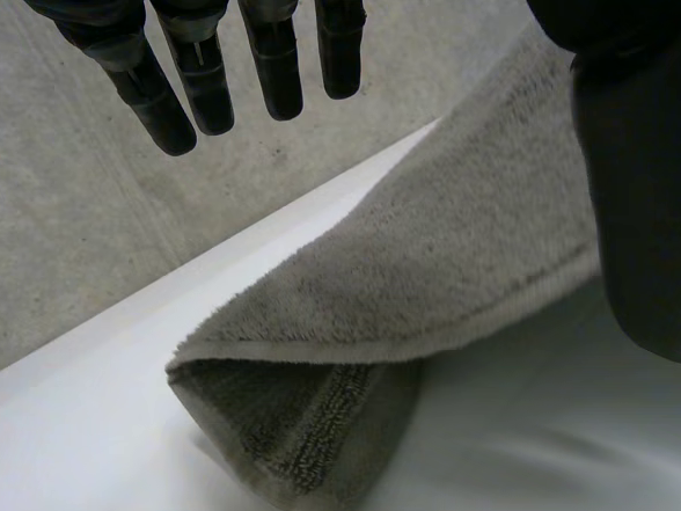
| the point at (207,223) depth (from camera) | 64.1 centimetres |
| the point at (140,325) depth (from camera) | 43.4 centimetres |
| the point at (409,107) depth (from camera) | 83.8 centimetres |
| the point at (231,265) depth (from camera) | 50.2 centimetres |
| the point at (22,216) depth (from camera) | 52.2 centimetres |
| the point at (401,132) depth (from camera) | 82.9 centimetres |
